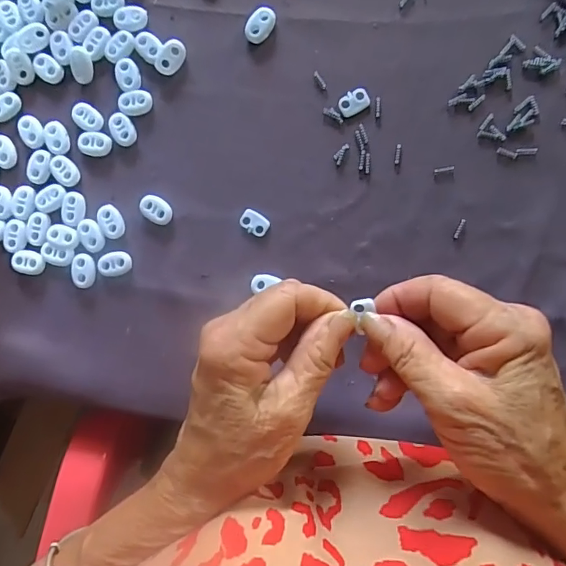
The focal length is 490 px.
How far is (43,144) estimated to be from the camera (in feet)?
1.07

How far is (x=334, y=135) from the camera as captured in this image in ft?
1.00

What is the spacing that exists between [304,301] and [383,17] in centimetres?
19.4

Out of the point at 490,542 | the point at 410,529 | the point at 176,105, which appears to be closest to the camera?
the point at 490,542

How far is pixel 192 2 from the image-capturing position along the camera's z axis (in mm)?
320

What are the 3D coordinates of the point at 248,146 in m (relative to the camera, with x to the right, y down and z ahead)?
(-0.023, -0.089, 0.317)

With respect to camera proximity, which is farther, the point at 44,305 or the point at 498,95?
the point at 44,305

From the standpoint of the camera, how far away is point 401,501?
0.25 m

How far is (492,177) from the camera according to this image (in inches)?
11.53

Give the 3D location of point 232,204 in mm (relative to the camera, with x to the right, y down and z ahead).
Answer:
(-33, -51, 316)

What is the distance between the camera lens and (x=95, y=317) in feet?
1.07

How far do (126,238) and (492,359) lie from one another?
233mm

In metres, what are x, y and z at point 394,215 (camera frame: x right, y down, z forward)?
(0.069, -0.042, 0.300)

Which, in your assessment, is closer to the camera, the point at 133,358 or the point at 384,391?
the point at 384,391

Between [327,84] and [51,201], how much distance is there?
0.641ft

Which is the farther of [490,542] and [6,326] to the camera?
[6,326]

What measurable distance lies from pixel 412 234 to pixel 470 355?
106 millimetres

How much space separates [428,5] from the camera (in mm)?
296

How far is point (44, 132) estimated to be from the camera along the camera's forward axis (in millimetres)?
325

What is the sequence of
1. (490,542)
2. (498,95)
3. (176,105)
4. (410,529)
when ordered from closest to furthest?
1. (490,542)
2. (410,529)
3. (498,95)
4. (176,105)

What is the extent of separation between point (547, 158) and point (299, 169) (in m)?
0.15

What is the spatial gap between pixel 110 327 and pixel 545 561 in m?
0.27

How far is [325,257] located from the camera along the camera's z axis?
0.31m
